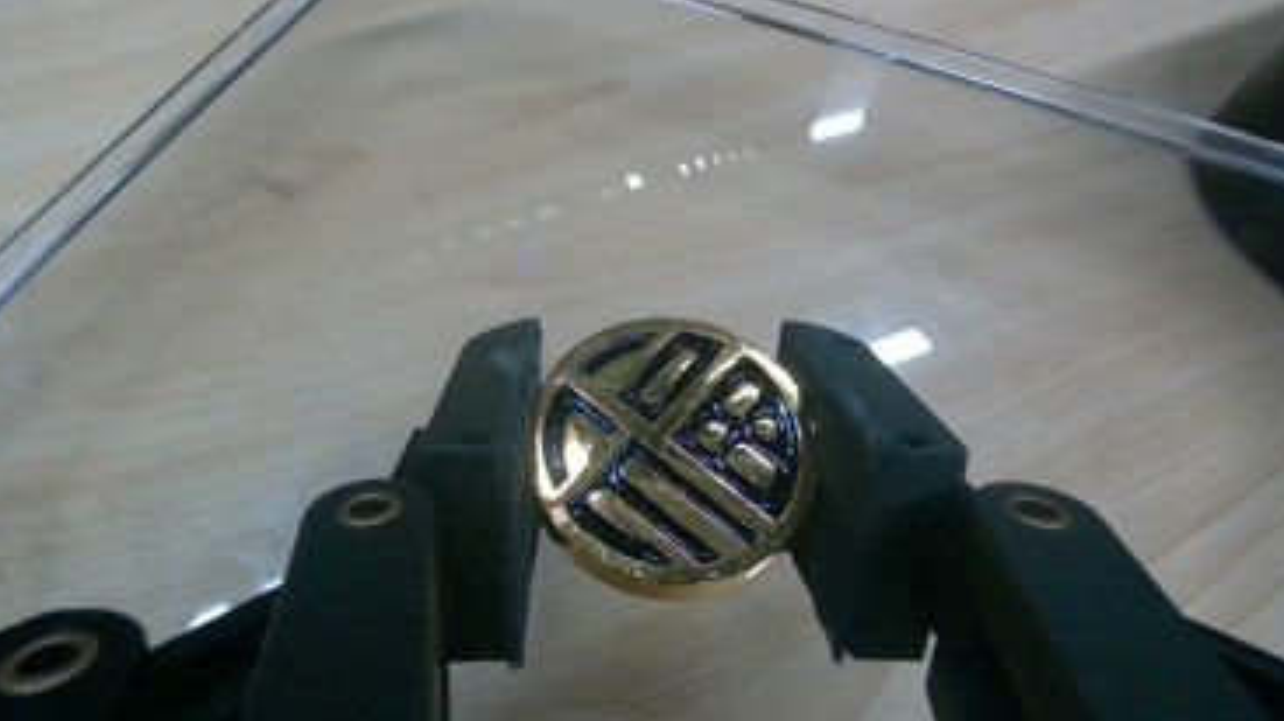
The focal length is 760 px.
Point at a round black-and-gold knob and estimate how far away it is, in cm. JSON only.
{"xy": [673, 460], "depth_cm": 8.7}
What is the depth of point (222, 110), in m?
0.200
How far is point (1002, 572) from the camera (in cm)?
6.4
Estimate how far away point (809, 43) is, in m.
0.217
